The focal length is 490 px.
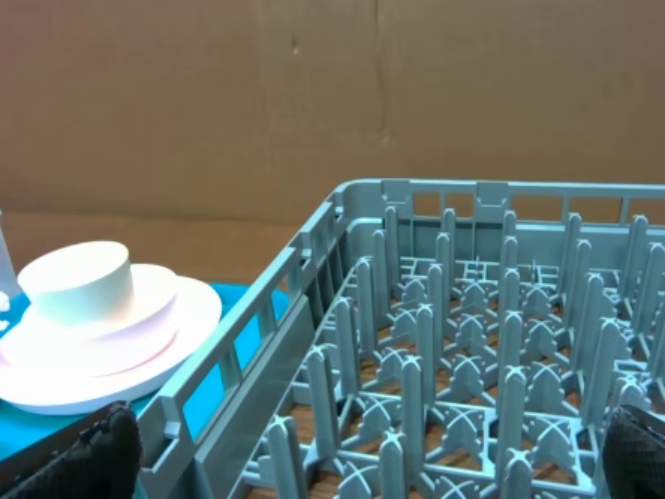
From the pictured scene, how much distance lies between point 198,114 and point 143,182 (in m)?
0.154

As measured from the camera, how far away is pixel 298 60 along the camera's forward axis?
59.1cm

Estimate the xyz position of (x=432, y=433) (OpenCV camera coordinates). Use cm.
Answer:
(6.2, 11.4, 29.5)

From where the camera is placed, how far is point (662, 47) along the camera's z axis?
0.463m

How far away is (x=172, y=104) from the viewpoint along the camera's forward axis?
0.674m

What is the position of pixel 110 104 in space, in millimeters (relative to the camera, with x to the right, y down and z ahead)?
(-311, -205, 708)

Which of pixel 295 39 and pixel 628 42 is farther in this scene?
pixel 295 39

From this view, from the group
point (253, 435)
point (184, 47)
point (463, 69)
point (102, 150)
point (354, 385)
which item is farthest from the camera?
point (102, 150)

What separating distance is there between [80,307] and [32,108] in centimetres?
53.9

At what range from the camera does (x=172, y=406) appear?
0.213m

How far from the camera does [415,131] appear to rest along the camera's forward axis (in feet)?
1.909

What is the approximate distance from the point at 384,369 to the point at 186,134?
487 mm

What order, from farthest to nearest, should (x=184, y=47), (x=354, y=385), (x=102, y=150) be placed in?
(x=102, y=150), (x=184, y=47), (x=354, y=385)

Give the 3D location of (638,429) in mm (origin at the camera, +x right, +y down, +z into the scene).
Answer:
(53, 31, 80)

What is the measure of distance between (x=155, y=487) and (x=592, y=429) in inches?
8.93

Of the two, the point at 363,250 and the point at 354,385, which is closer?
the point at 354,385

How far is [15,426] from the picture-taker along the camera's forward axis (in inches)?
14.54

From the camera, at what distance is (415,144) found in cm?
58.9

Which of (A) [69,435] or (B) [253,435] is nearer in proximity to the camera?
(A) [69,435]

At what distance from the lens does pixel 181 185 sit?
72.9 centimetres

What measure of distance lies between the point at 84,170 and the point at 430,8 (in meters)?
0.569

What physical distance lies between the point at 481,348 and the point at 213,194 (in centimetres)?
49.4

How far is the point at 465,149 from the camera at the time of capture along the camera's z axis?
0.573 metres
